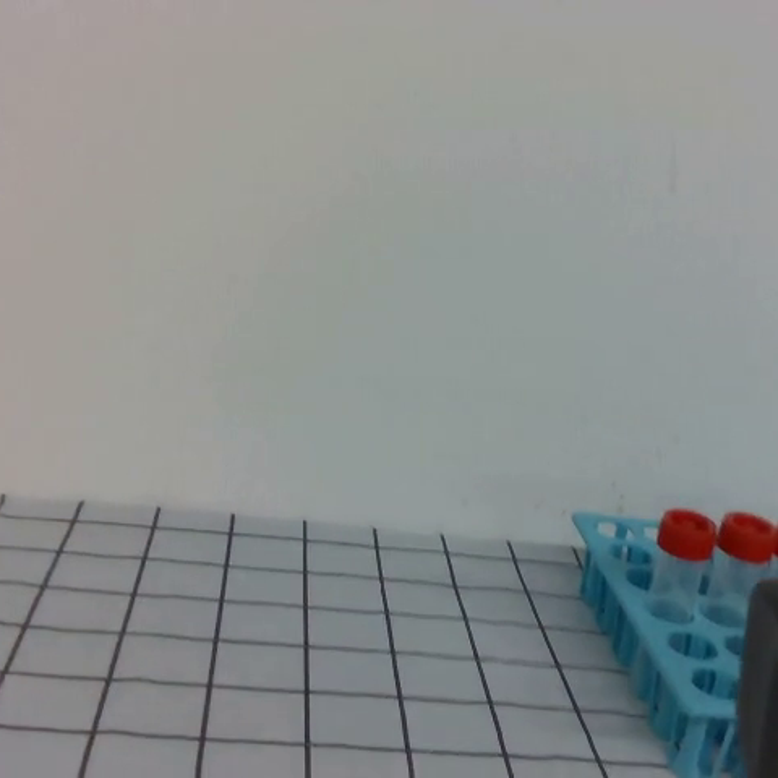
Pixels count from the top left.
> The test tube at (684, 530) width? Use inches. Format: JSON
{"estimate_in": 1.0}
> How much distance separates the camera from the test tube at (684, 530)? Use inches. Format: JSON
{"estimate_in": 19.6}
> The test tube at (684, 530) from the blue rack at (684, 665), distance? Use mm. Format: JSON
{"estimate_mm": 65}
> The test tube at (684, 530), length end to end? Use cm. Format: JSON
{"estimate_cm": 5.9}
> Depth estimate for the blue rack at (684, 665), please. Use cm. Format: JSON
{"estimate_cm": 47.7}
